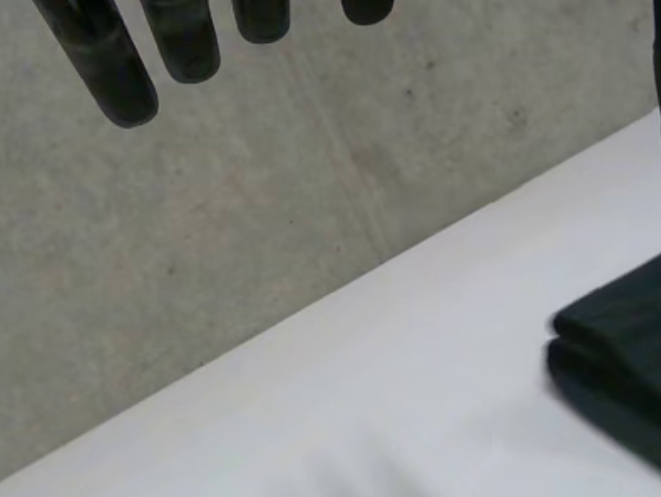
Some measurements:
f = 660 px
Question: If you measured straight from the surface at (x=340, y=303) to the surface at (x=285, y=59) with a ruler, what would you get?
Answer: 10.0 inches

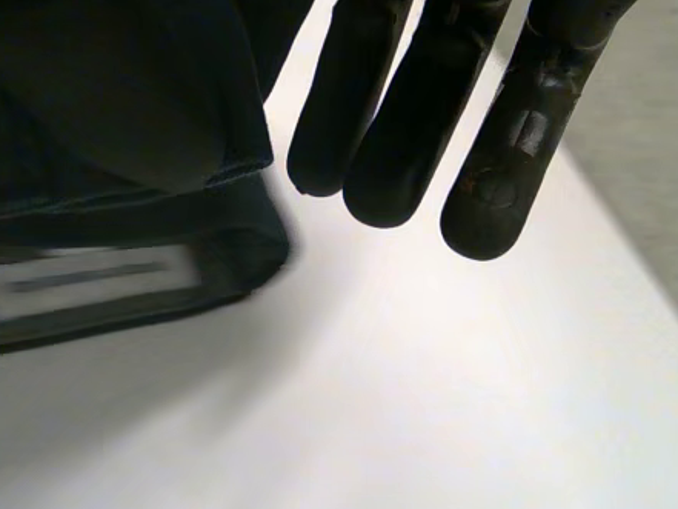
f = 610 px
Question: If you measured straight from the surface at (x=663, y=23) to the surface at (x=601, y=122) with a ruler, what would you get?
Answer: 3.8 inches

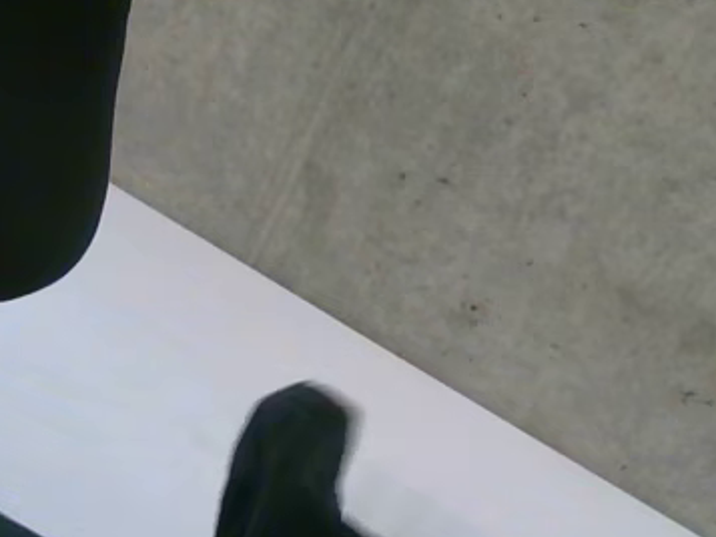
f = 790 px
Question: If you measured straight from the surface at (x=368, y=403) to the surface at (x=247, y=23) with a ruler, what would you get?
Answer: 14.4 inches

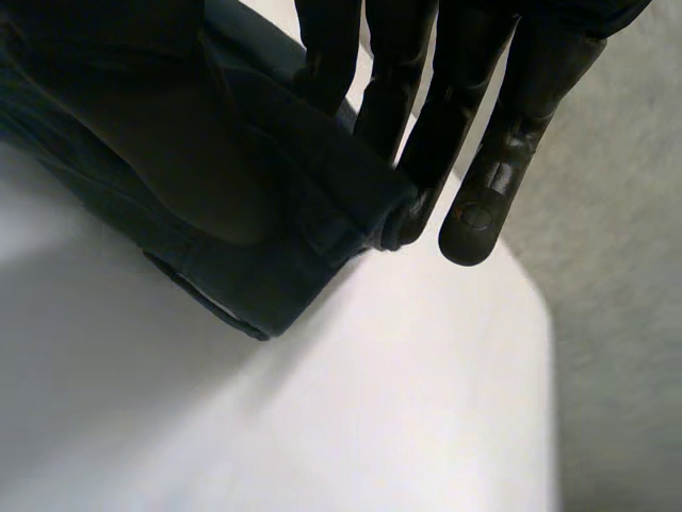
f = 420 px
Question: If you measured straight from the surface at (x=667, y=398) to the surface at (x=545, y=195) with a ruler, what would you get?
Answer: 14.5 inches

